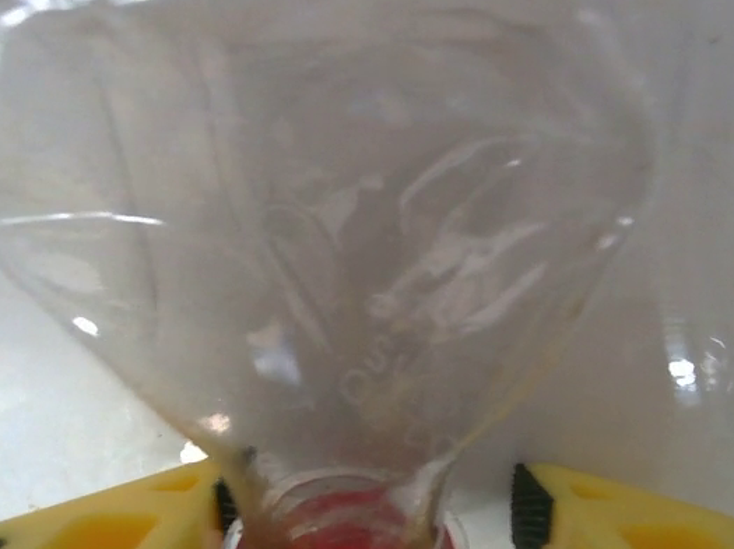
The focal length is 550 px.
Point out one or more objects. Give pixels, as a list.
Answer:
- clear bottle (340, 233)

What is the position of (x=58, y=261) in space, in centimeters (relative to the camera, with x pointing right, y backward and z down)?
(-5.2, -9.3, -0.2)

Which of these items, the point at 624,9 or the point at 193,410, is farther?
the point at 193,410

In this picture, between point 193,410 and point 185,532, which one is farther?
point 193,410

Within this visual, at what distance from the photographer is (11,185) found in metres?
0.09

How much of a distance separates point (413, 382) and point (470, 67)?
0.05 m

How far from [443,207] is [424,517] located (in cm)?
4.3

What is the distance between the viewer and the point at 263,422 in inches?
3.52

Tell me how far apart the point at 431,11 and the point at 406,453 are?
6.3 cm

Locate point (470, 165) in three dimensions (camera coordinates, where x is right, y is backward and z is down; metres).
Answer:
(0.015, -0.077, -0.015)

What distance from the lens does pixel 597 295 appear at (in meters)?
0.08

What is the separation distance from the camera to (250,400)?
91 mm

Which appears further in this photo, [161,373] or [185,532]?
[161,373]

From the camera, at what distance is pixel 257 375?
90 millimetres

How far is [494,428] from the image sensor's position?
0.286 ft

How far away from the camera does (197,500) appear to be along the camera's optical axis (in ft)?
0.24

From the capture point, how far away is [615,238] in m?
0.08
